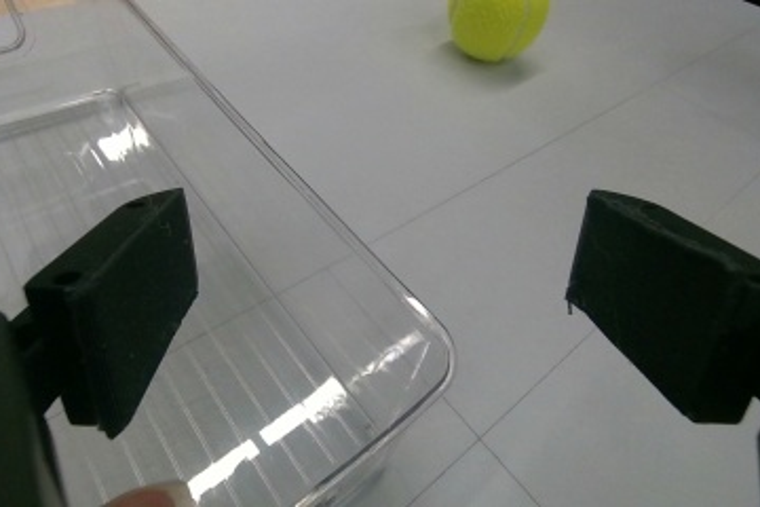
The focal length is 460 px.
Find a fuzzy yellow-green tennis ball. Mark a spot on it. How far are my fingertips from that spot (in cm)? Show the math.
Where the fingertips would meet: pixel (374, 233), depth ~ 10.8 cm
Fuzzy yellow-green tennis ball: pixel (495, 26), depth ~ 29.8 cm
Forward = object depth - fingertip depth = 29.8 - 10.8 = 19.0 cm
Right of the fingertips ~ 8.7 cm
Down from the fingertips ~ -14.4 cm
Distance = sqrt(forward**2 + right**2 + down**2) = sqrt(19.0**2 + 8.7**2 + (-14.4)**2) = 25.4 cm
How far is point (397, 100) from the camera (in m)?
0.29
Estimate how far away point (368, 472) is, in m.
0.15
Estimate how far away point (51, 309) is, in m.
0.06
